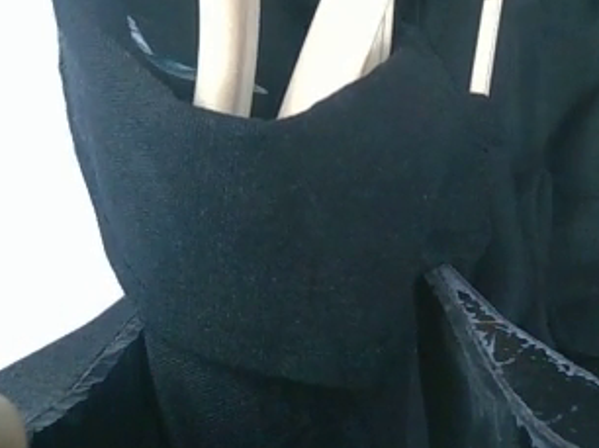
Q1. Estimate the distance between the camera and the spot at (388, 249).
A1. It's 11.8 cm away.

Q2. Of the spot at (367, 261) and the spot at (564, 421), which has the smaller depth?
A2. It looks like the spot at (564, 421) is nearer.

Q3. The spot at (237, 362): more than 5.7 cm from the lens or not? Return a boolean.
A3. True

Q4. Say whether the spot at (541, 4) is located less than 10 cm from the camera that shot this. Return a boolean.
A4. False

